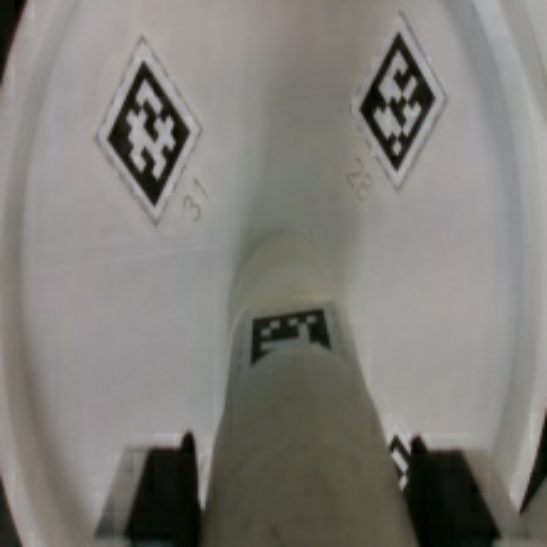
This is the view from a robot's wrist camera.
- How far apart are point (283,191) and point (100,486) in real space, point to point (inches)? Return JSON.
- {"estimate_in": 3.7}
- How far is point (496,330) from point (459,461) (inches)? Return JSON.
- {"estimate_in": 3.7}
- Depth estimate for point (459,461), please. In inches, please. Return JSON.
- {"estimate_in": 3.0}
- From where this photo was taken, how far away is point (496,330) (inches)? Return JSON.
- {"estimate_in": 6.1}
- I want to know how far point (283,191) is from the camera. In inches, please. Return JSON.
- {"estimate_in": 5.6}
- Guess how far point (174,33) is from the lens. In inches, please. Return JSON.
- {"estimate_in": 5.2}
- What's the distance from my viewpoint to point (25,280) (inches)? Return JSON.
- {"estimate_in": 5.4}
